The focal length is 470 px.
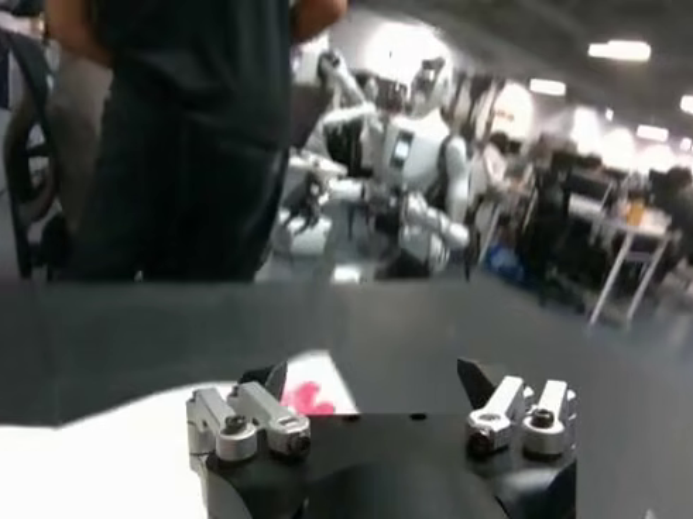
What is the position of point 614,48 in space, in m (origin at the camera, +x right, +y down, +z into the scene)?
(2.352, -1.847, 3.984)

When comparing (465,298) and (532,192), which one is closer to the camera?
(465,298)

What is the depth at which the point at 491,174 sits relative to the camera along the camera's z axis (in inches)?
146.80

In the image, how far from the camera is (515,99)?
4337 millimetres

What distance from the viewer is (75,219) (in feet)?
4.466

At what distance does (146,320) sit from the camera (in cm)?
41.1

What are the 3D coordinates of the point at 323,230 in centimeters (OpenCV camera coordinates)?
(-14.5, -18.5, 299.6)

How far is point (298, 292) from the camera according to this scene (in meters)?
0.544

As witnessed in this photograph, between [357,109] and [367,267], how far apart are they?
0.949 metres

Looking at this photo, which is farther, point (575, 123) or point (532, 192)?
point (575, 123)

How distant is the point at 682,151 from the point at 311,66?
11.259 feet

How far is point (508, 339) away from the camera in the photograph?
57.7cm

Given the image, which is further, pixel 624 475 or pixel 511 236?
pixel 511 236

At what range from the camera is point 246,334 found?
0.431 metres

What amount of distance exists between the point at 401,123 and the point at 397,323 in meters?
1.560

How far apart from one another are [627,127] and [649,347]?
2.282m

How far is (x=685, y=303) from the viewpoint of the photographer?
12.482ft

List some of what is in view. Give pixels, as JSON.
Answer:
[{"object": "shirt", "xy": [59, 453]}]
